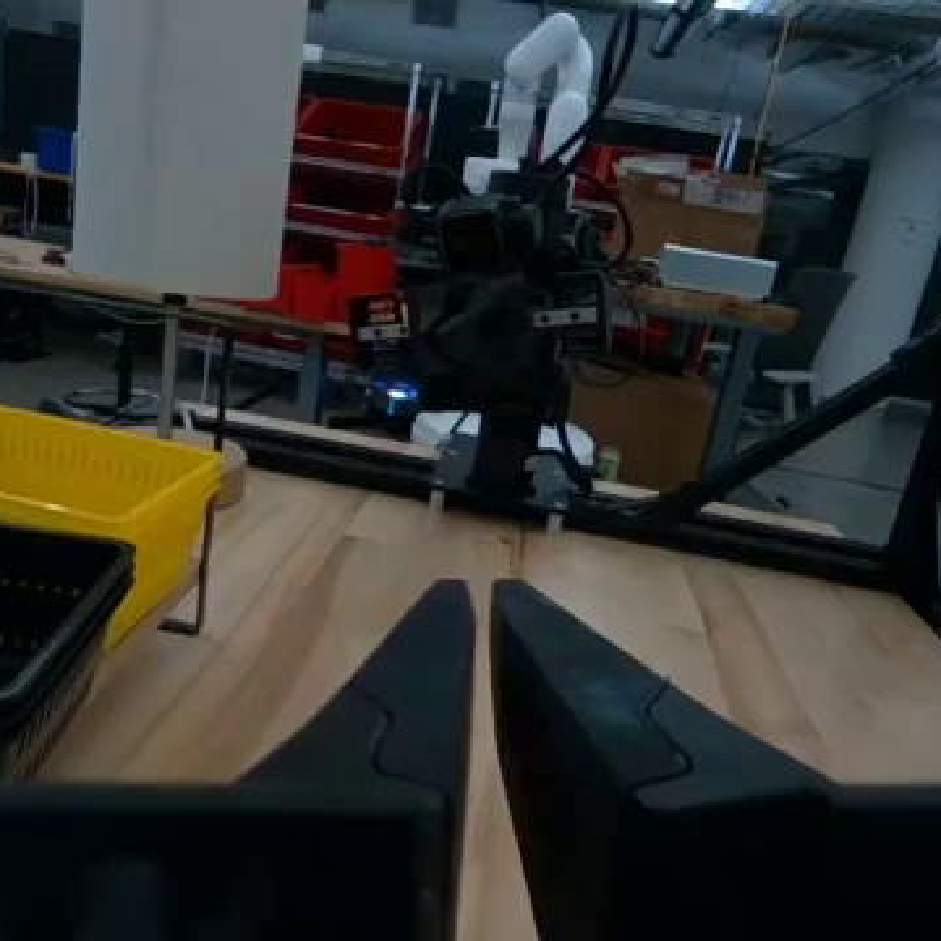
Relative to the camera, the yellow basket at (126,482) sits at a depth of four hundred ninety-two millimetres.
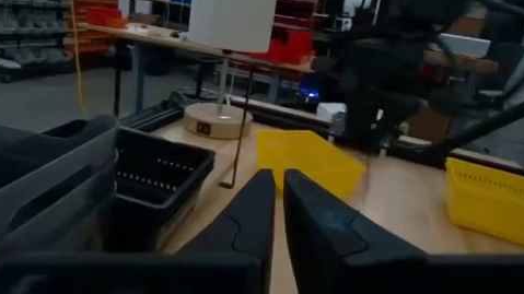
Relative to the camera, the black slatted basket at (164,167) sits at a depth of three hundred forty-nine millimetres.
